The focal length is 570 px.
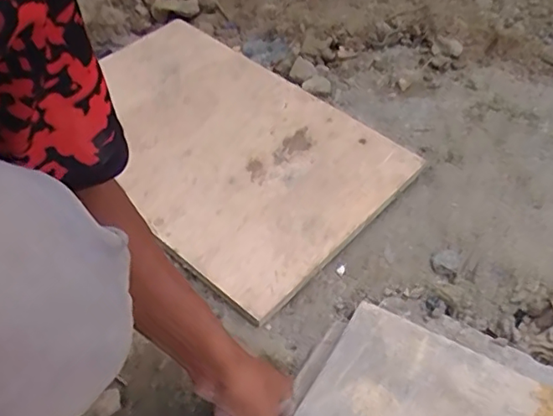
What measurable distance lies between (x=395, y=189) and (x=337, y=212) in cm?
8.9

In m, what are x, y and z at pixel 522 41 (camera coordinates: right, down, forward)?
(0.479, -0.324, 1.106)

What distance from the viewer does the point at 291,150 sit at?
2.723 ft

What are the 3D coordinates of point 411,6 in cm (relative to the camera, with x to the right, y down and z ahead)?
(27.8, -41.4, 116.7)

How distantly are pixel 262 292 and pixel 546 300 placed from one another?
34.2 cm

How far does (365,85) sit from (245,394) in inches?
25.66

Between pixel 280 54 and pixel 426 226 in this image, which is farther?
pixel 280 54

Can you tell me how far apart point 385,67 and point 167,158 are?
1.462 ft

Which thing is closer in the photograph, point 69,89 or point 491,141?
point 69,89

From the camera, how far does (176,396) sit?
1.926ft

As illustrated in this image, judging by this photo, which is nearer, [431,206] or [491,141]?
[431,206]

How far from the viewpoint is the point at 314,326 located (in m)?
0.66

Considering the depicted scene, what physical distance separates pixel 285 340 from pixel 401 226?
0.24 m

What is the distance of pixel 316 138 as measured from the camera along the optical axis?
0.84m

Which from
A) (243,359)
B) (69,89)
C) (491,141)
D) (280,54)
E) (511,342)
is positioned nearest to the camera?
(69,89)

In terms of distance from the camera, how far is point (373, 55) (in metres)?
1.05

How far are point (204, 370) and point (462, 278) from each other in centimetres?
37.7

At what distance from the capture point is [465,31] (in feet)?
3.69

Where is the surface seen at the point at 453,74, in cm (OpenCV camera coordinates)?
(31.7, -23.9, 101.5)

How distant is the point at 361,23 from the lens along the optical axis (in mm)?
1124

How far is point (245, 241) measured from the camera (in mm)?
710

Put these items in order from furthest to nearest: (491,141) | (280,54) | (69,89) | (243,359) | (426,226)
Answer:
1. (280,54)
2. (491,141)
3. (426,226)
4. (243,359)
5. (69,89)

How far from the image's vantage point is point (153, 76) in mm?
939
